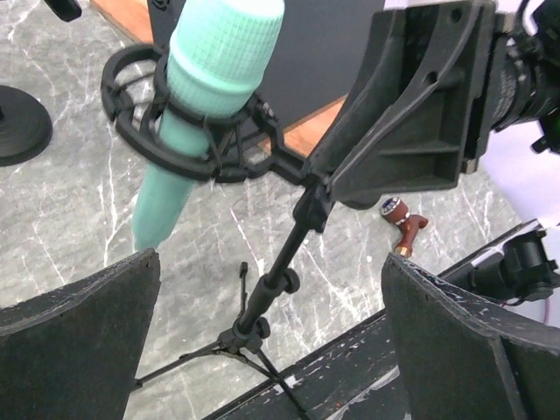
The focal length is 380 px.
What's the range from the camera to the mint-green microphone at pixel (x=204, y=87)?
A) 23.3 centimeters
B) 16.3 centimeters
B)

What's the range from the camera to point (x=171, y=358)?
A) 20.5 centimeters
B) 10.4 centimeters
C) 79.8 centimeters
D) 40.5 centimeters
D)

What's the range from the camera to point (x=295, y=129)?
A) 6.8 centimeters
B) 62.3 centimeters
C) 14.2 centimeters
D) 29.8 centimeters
B)

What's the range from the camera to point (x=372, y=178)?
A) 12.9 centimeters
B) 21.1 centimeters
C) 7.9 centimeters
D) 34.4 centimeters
B)

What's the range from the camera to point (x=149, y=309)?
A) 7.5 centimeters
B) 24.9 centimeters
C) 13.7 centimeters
C)

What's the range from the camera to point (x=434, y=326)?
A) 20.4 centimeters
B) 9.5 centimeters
B)

